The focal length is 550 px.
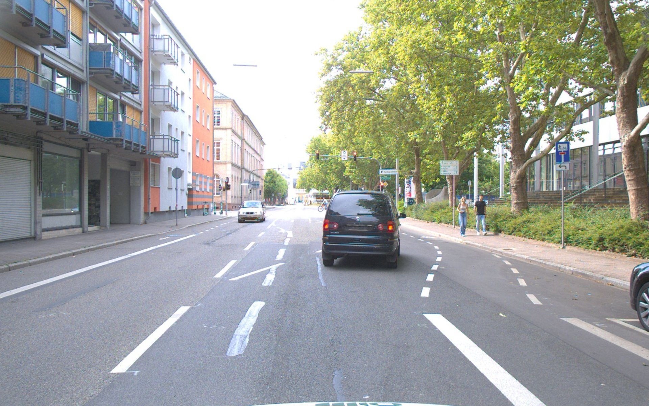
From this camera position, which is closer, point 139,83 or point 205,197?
point 139,83

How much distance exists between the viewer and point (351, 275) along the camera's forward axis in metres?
11.3

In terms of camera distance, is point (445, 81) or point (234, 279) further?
point (445, 81)

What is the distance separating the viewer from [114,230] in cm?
2516

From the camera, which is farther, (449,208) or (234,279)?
(449,208)

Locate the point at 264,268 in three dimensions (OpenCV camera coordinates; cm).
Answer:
(-147, 147, 1230)

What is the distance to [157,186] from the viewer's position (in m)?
33.8

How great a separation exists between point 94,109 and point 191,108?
64.4 ft

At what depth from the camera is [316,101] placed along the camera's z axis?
39.1 m

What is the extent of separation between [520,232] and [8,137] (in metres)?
18.1

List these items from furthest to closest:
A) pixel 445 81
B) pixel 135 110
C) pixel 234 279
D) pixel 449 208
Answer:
pixel 449 208 → pixel 135 110 → pixel 445 81 → pixel 234 279

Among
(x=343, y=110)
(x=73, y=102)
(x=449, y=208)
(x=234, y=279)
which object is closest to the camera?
(x=234, y=279)

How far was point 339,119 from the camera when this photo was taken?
3984 centimetres

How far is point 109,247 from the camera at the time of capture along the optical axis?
18594 millimetres

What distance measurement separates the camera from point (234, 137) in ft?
243

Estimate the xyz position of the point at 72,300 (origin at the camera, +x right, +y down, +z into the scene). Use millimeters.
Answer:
(-4061, 1514, 8606)

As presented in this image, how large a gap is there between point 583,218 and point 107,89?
20.7 meters

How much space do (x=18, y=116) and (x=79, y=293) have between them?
26.6ft

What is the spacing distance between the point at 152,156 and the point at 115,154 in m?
3.22

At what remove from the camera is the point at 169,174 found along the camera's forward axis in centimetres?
3691

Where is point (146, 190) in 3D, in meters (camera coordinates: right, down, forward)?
(-10.42, -0.50, 31.06)

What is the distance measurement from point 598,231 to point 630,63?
4493mm

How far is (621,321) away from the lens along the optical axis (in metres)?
7.28
